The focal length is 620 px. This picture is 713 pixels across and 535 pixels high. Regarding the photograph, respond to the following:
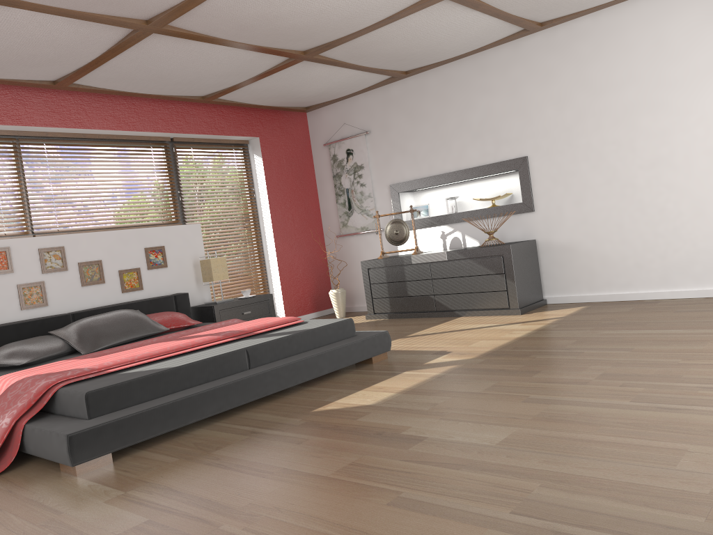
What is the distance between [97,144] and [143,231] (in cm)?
93

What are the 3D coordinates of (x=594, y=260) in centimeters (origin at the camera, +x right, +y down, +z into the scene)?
(207, -6, 537)

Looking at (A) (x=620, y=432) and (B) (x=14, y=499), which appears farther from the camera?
(B) (x=14, y=499)

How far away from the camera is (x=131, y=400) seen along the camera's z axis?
2.93 meters

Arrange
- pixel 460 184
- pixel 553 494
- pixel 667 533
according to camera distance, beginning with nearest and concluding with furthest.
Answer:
pixel 667 533 → pixel 553 494 → pixel 460 184

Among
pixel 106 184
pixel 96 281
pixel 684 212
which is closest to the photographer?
pixel 684 212

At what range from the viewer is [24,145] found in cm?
518

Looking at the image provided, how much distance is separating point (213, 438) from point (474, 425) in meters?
1.20

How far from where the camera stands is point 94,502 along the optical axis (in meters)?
2.26

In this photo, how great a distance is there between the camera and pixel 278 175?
22.9ft

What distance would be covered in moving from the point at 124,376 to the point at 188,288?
2.86m

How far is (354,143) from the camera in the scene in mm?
6944

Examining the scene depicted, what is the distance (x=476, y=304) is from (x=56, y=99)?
13.1ft

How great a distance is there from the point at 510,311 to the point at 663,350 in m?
2.00

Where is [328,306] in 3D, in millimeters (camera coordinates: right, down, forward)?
(-330, 473, 7419)

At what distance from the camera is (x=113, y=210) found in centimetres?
567

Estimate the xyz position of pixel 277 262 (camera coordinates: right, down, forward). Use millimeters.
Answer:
(-878, -58, 6858)

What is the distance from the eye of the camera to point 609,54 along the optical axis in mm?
5083

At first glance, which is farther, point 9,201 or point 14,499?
point 9,201

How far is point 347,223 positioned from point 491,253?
2228 millimetres

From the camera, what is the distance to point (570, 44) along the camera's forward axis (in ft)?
17.3

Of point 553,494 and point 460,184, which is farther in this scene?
point 460,184

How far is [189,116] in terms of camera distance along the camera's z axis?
6.14 m
